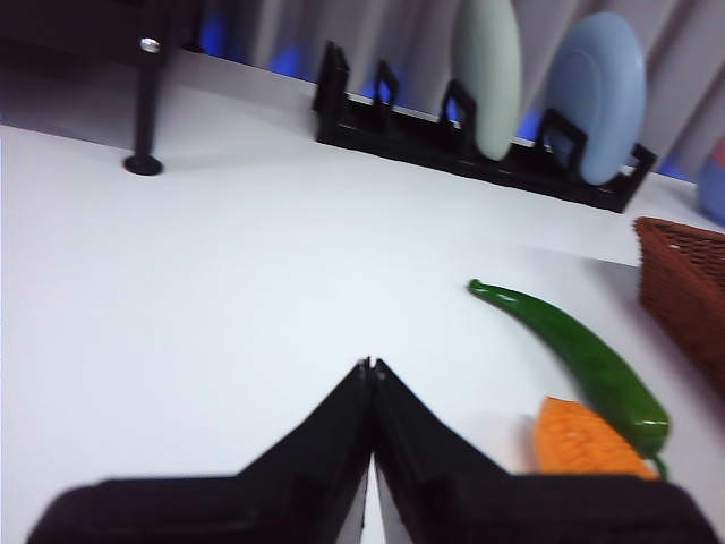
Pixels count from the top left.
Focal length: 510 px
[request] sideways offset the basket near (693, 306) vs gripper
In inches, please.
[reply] My estimate is 9.5 inches right.
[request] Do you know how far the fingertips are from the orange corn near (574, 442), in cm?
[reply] It's 15.2 centimeters.
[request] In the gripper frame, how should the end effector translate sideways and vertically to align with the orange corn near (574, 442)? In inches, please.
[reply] You'd move 3.7 inches right and 3.4 inches down.
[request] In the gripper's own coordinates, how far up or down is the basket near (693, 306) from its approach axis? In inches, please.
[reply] It's 3.4 inches down.
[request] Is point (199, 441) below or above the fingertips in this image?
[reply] In the image, point (199, 441) is below the fingertips.
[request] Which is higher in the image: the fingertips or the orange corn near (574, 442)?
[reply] In the image, the fingertips appear higher than the orange corn near (574, 442).
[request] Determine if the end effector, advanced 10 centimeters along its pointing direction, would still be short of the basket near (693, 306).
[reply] yes
